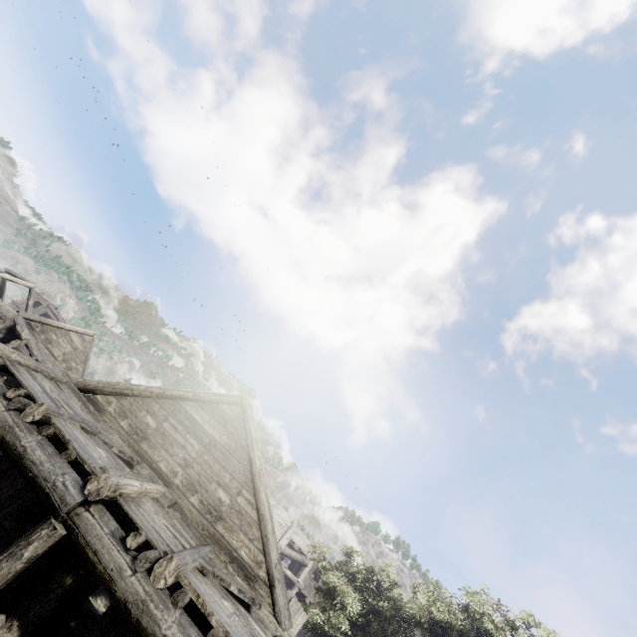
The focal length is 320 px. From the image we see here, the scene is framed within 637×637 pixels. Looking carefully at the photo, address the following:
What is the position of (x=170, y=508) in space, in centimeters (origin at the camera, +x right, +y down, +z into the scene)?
(-351, 451, 757)

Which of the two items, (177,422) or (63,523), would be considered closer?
(63,523)

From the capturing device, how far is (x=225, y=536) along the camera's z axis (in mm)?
7496

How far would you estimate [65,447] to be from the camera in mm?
8055

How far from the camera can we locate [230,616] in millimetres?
5566

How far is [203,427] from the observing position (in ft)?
29.9

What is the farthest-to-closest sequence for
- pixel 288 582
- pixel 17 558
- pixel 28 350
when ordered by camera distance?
1. pixel 288 582
2. pixel 28 350
3. pixel 17 558

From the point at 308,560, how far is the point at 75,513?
23.2m

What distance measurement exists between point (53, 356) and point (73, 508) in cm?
2265

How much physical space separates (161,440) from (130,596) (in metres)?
4.22

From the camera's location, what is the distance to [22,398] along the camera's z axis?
6.46 m

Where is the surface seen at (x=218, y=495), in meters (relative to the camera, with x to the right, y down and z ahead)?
(-2.52, 4.46, 8.04)

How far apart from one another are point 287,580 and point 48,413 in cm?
2540

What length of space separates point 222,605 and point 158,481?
3268mm

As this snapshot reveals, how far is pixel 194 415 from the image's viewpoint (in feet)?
30.5

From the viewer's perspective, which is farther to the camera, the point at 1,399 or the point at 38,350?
the point at 38,350

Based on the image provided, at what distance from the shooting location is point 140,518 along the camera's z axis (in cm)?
596

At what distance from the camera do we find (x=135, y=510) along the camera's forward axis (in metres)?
6.07

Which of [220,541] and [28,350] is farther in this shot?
[28,350]

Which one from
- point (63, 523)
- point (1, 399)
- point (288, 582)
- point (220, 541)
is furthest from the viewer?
point (288, 582)

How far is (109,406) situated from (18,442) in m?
3.29

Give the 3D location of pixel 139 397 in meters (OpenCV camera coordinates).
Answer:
(-5.31, 2.35, 9.47)

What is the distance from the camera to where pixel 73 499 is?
17.8 feet
